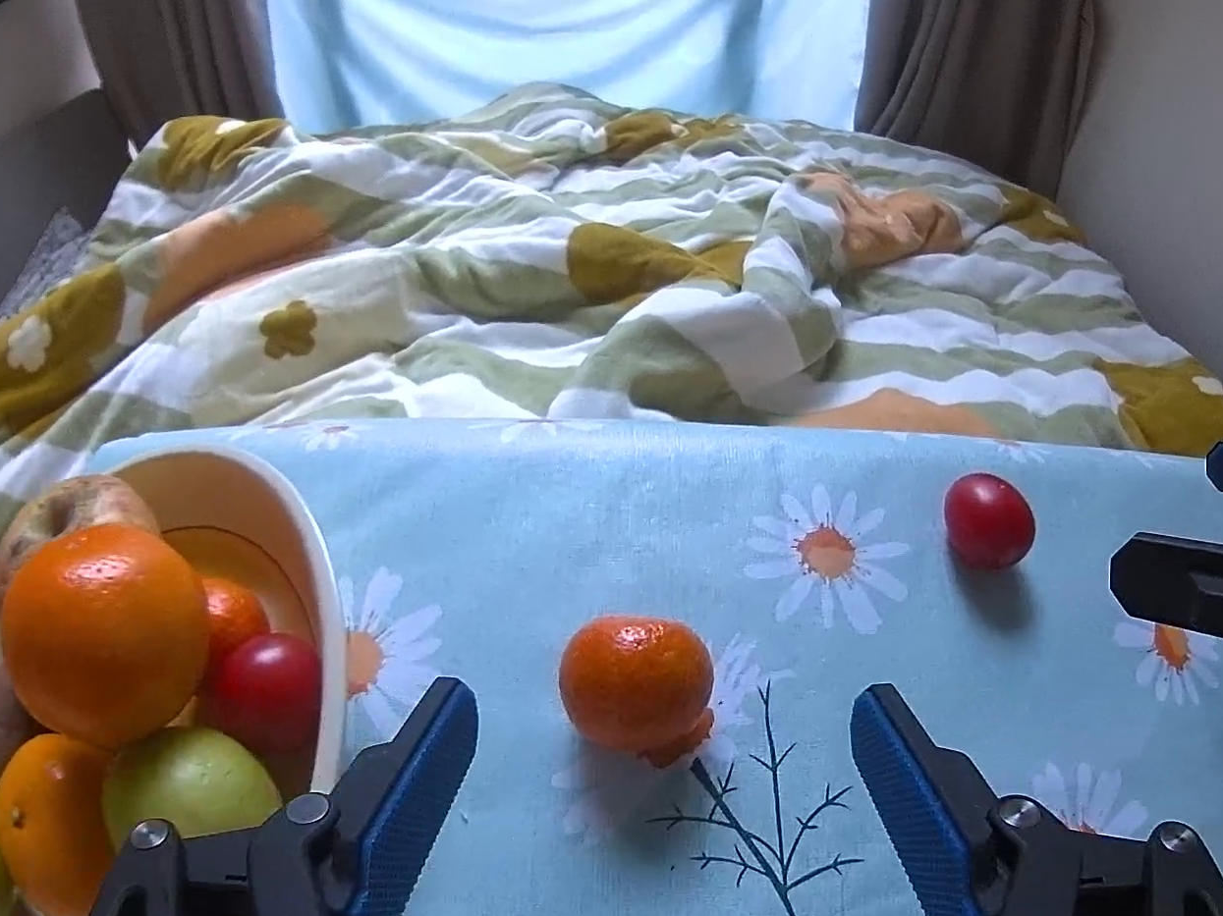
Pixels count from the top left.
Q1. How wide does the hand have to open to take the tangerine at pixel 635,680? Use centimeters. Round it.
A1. 4 centimeters

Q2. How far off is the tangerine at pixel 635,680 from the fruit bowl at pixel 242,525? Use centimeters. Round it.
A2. 15 centimeters

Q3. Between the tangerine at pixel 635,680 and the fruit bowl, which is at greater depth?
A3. The fruit bowl

